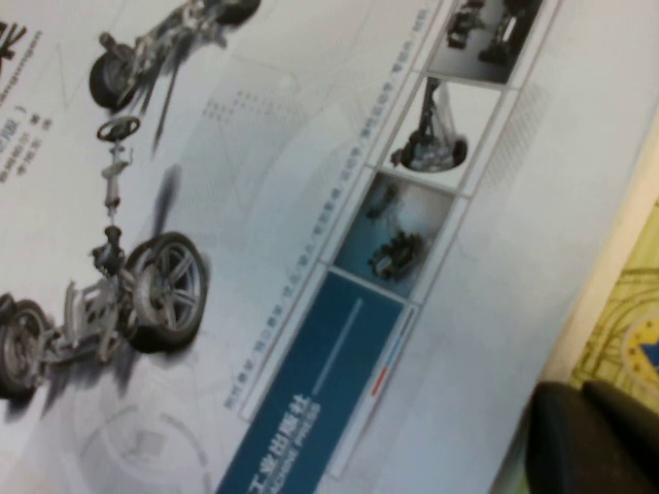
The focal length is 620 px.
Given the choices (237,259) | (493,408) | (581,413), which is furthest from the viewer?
(237,259)

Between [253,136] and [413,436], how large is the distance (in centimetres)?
8.5

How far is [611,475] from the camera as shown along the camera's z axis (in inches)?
3.09

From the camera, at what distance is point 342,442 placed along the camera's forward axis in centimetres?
12.3

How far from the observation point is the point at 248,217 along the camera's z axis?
150 mm

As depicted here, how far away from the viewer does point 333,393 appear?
0.13 meters

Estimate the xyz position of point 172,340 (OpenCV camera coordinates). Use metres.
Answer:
(-0.036, 0.018, 0.147)

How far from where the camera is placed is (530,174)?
0.401ft

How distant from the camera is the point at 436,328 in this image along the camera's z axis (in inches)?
4.78

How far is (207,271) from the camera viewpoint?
0.498 feet

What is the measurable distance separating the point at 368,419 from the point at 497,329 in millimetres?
31

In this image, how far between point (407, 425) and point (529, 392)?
23 mm

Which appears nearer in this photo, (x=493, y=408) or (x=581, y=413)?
(x=581, y=413)

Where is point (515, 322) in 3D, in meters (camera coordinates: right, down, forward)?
(0.036, 0.011, 0.115)

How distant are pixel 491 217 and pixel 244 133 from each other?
7.0cm

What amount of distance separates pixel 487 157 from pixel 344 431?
0.06 meters

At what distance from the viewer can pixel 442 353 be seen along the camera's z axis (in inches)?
4.70

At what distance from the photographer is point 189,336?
147mm

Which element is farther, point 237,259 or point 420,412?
point 237,259

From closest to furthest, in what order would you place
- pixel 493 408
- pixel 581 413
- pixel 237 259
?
pixel 581 413
pixel 493 408
pixel 237 259

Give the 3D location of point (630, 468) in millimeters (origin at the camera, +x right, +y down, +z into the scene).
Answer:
(40, 27, 81)

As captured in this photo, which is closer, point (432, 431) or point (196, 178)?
point (432, 431)

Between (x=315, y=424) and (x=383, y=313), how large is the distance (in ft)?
0.09
